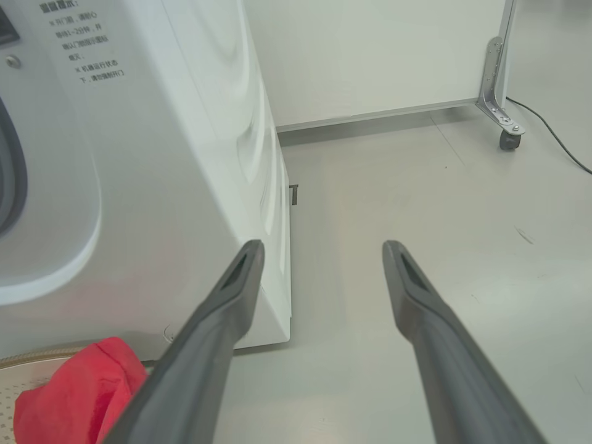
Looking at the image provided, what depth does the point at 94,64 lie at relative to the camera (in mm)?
187

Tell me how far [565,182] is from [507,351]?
0.431m

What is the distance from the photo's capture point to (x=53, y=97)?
0.695 ft

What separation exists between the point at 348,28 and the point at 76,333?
725mm

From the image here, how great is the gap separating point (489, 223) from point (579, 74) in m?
0.803

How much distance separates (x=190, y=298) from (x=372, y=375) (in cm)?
26.3

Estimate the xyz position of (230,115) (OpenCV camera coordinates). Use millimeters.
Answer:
(-69, -114, 334)

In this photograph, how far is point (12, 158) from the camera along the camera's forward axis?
239 mm

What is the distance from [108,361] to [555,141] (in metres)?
0.978

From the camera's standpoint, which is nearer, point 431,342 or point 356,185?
point 431,342

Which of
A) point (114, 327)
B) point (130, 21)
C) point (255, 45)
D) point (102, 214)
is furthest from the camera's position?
point (255, 45)

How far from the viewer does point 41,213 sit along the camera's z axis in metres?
0.276

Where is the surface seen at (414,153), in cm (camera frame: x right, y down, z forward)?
(29.9, -17.4, 76.6)

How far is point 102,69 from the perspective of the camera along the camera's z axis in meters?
0.188

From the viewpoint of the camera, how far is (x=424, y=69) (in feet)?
2.351

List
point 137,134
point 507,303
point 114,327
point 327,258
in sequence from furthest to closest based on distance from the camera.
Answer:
point 327,258, point 507,303, point 114,327, point 137,134

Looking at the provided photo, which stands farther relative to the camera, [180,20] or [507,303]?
[507,303]

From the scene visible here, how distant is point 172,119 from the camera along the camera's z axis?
21.1cm

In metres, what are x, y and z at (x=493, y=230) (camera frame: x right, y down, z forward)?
(0.368, 0.014, 0.548)

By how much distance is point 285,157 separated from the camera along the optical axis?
0.854 m

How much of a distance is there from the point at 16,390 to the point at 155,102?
44.1 cm

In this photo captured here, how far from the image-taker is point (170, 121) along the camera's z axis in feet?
0.693

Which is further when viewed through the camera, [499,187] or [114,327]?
[499,187]
